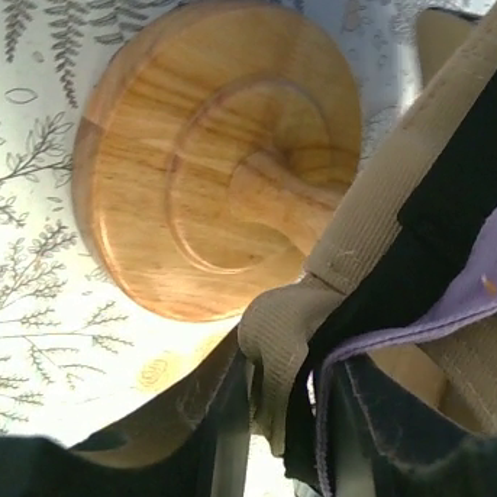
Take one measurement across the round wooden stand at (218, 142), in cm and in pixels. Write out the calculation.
Actual size: about 14.5 cm
Endpoints: (130, 298), (294, 11)
Size in the image = sqrt((294 - 130)^2 + (298 - 11)^2) = 331 px
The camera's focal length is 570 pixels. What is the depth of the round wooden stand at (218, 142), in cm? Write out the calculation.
Depth = focal length * actual size / size in the image = 570 * 14.5 / 331 = 25.0 cm
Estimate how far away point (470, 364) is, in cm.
13.2
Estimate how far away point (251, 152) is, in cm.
25.2
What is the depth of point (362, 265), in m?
0.133
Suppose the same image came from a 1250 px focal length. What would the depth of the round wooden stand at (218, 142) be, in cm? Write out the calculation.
Depth = focal length * actual size / size in the image = 1250 * 14.5 / 331 = 54.8 cm
